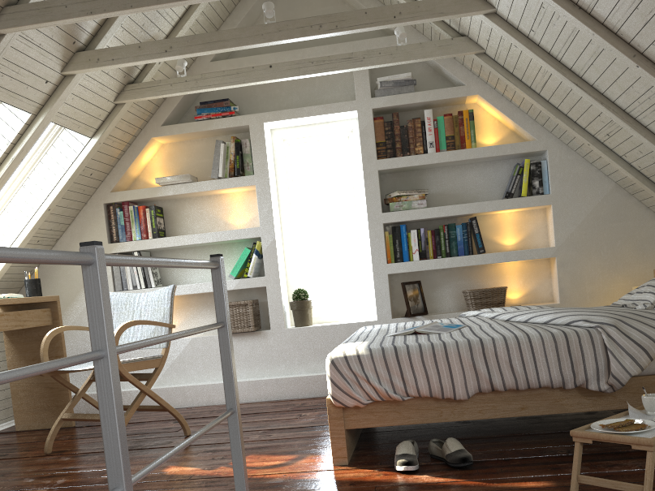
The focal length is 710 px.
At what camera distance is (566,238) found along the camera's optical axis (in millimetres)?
4392

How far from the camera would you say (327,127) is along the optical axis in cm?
483

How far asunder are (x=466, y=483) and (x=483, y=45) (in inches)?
98.1

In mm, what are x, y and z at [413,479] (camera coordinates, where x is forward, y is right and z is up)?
(2415, 301, -814)

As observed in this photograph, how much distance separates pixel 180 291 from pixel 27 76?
171cm

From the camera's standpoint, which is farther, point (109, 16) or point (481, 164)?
point (481, 164)

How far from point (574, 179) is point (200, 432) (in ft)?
11.0

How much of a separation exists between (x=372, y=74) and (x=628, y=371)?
2910 mm

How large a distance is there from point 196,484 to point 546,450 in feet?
4.38

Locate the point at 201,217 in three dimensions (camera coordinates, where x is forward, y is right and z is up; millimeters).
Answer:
(4919, -855, 182)

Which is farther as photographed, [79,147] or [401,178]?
[401,178]

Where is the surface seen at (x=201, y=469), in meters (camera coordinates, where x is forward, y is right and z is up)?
(2.86, -0.52, -0.92)

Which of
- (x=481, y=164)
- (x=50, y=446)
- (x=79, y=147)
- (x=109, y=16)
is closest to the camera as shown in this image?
(x=109, y=16)

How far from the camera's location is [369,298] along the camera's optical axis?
474 centimetres

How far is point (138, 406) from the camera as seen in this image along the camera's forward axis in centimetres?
340

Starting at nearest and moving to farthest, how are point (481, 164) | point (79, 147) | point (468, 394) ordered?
point (468, 394) → point (79, 147) → point (481, 164)

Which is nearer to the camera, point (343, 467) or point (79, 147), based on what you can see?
point (343, 467)

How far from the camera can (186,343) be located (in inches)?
185

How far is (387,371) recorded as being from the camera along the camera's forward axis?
265 cm

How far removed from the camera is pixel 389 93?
459cm

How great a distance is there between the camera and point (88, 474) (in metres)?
2.98

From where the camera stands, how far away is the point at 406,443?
8.56 ft

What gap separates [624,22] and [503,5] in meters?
0.74
